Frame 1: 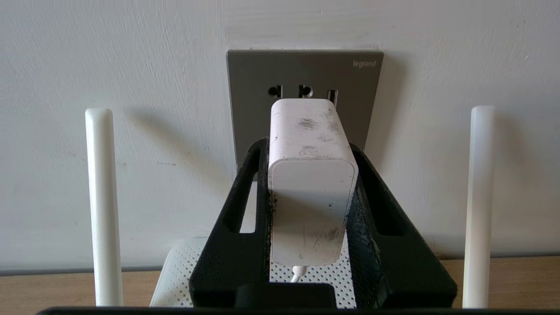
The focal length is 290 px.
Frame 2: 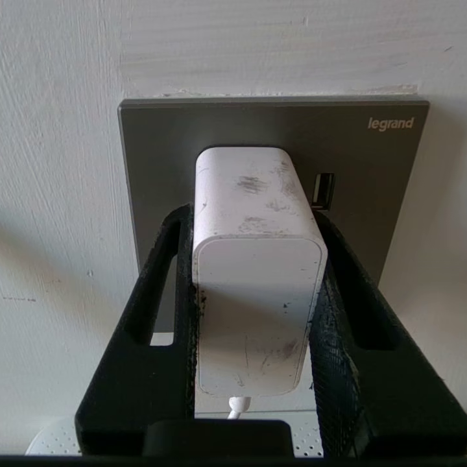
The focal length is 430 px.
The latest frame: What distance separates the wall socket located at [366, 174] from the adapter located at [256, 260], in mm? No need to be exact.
Roughly 56 mm
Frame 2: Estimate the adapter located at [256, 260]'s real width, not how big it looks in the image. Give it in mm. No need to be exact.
Roughly 29 mm
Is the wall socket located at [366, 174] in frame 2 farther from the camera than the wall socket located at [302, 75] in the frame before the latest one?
No
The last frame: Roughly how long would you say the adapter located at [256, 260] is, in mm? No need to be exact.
Roughly 71 mm
